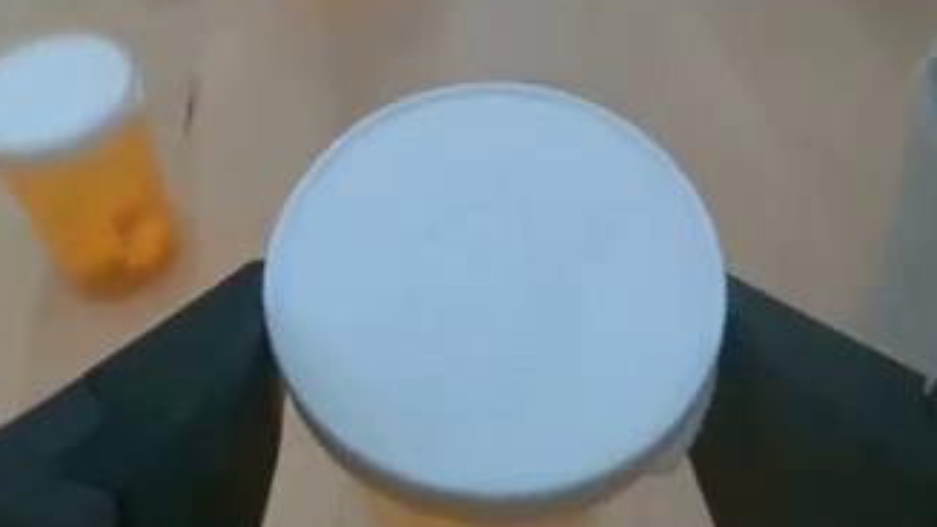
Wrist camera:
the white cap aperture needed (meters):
0.046
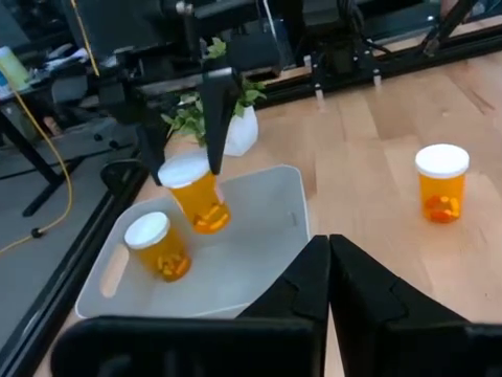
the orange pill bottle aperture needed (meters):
0.037
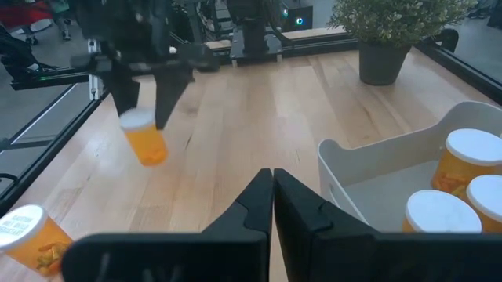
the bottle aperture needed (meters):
0.037
